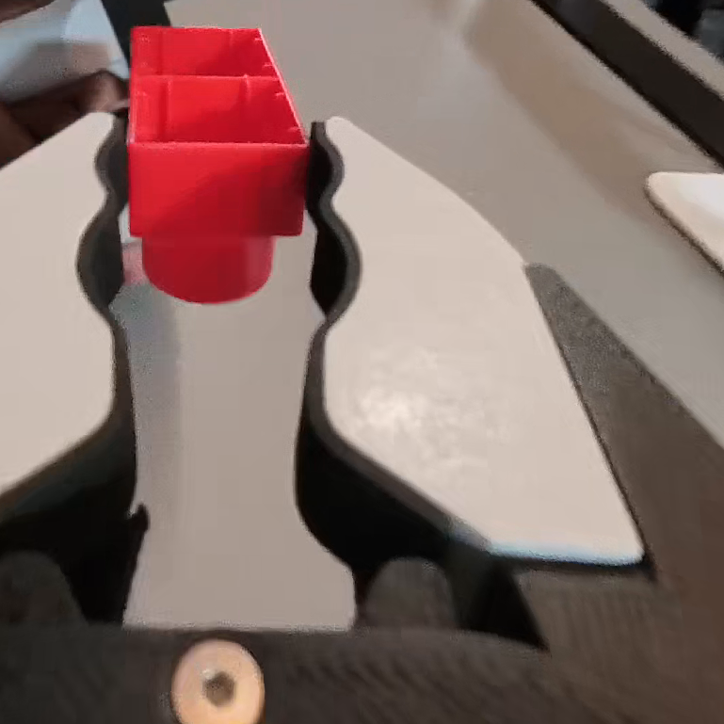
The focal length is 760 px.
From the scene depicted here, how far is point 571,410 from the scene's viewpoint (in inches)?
3.33

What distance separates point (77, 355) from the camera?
0.079 meters

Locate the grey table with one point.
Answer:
(443, 46)

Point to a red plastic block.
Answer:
(214, 144)

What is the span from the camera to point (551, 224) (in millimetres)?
400

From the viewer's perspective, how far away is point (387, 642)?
0.201ft

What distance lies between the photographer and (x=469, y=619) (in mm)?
78

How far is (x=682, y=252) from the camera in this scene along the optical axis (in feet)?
1.424

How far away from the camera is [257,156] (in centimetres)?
12.2

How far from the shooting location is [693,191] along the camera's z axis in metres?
0.480
